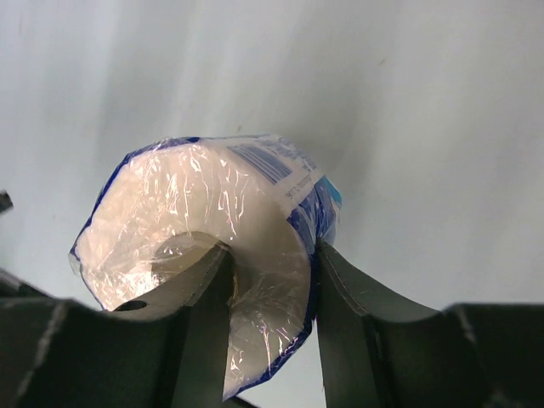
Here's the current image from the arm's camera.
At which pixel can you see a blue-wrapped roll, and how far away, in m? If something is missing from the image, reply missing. (205, 213), 0.128 metres
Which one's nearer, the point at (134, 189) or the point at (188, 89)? The point at (134, 189) and the point at (188, 89) differ in depth, and the closer of them is the point at (134, 189).
